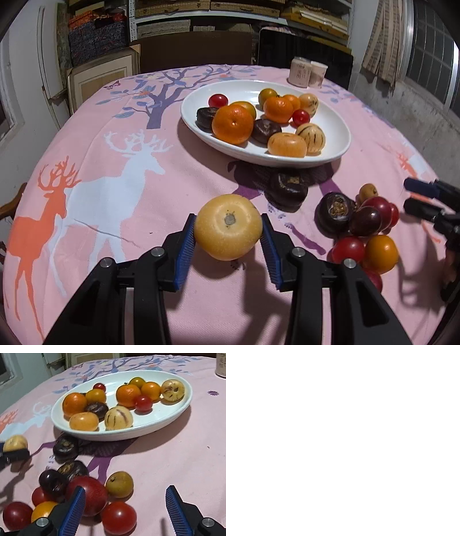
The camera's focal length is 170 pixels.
Question: Say how far the big red fruit at [91, 495] is from the white plate at [181, 411]. Report lengths in cm. Number only.
Answer: 15.5

Question: Give me the depth of the point at [92, 361]. Report lengths in cm. Number only.
Answer: 71.5

Question: Say the depth of the white plate at [181, 411]. Report lengths in cm. Number only.
Answer: 21.0

Question: I want to know how far the big red fruit at [91, 495] is from the camera. Report lengths in cm. Number only.
Answer: 14.5

Question: Of the point at [13, 376] and the point at [117, 422], which one is farther from the camera?
Answer: point at [13, 376]

Question: Can you tell if the point at [92, 450] is closer to the camera than the point at [184, 359]?
Answer: Yes

Question: Which one is less deep in the scene, the point at [31, 396] or the point at [10, 512]?
Answer: point at [10, 512]

